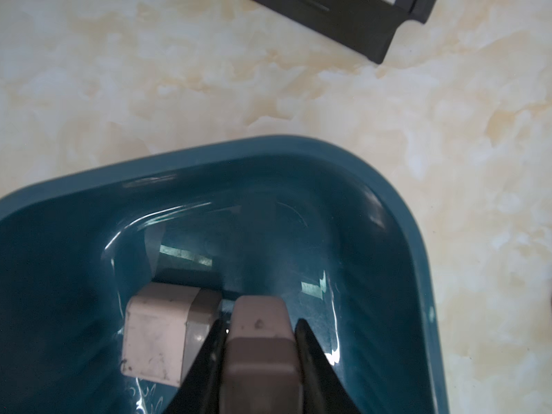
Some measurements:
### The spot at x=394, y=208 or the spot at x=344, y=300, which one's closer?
the spot at x=394, y=208

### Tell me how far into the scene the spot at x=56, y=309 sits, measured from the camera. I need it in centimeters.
around 10.9 cm

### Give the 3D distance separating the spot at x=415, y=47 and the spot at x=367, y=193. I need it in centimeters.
around 10.9 cm

